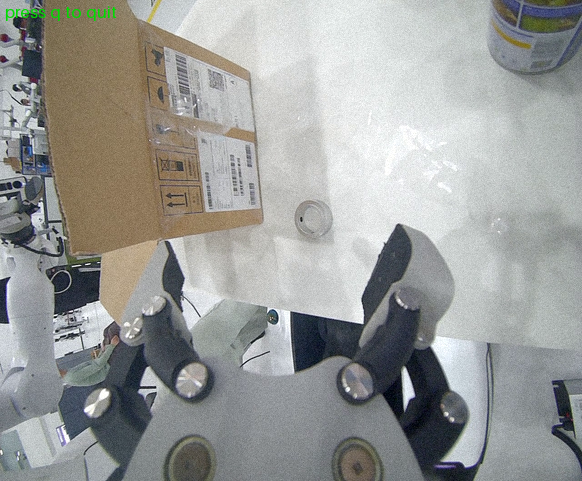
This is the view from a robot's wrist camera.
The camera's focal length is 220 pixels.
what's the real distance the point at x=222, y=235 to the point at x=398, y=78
roughly 37.2 centimetres
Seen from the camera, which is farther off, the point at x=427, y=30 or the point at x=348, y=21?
It would be the point at x=348, y=21.
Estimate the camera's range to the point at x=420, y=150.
I'd estimate 19.6 centimetres.
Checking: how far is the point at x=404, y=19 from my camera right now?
The camera is 18.3 centimetres from the point at x=404, y=19.
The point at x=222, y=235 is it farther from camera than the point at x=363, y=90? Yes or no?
Yes
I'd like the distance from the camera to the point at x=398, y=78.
19.7 centimetres, roughly.
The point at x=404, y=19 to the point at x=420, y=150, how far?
I'd say 12.3 centimetres.
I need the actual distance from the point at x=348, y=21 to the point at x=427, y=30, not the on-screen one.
It comes to 8.7 centimetres.
